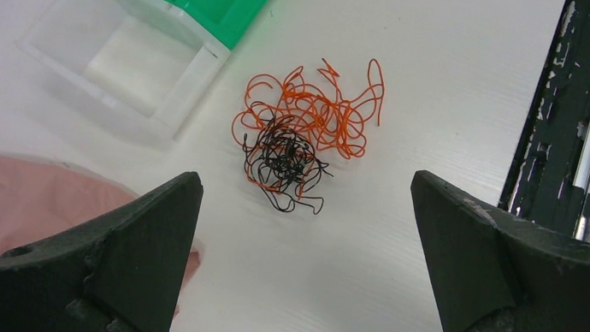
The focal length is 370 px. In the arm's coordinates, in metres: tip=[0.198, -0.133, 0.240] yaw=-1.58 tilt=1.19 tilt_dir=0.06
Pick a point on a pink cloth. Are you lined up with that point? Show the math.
Pink cloth: at (15, 199)
Spot straight below the gripper: (345, 219)
Error right in the picture ≈ -0.332 m
Error up in the picture ≈ 0.021 m
Picture right, in the arm's axes = (cos(yaw), sin(yaw)) = (cos(-1.58), sin(-1.58)) = (-0.009, -1.000)
Picture up, in the arm's axes = (-sin(yaw), cos(yaw)) = (1.000, -0.009)
Move = error right * picture right + error up * picture up = -0.332 * (-0.009, -1.000) + 0.021 * (1.000, -0.009) = (0.024, 0.332) m
Target = tip + move = (0.198, -0.133) + (0.024, 0.332) = (0.222, 0.199) m
Length of the move = sqrt(0.024^2 + 0.332^2) = 0.333 m
Lined up (within 0.02 m)? 0.333 >= 0.02, so no
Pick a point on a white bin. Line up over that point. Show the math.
White bin: at (134, 53)
Spot straight below the gripper: (345, 219)
Error right in the picture ≈ -0.252 m
Error up in the picture ≈ 0.203 m
Picture right, in the arm's axes = (cos(yaw), sin(yaw)) = (cos(-1.58), sin(-1.58)) = (-0.009, -1.000)
Picture up, in the arm's axes = (-sin(yaw), cos(yaw)) = (1.000, -0.009)
Move = error right * picture right + error up * picture up = -0.252 * (-0.009, -1.000) + 0.203 * (1.000, -0.009) = (0.205, 0.250) m
Target = tip + move = (0.198, -0.133) + (0.205, 0.250) = (0.403, 0.117) m
Length of the move = sqrt(0.205^2 + 0.250^2) = 0.323 m
Already lined up (within 0.02 m)? 0.323 >= 0.02, so no
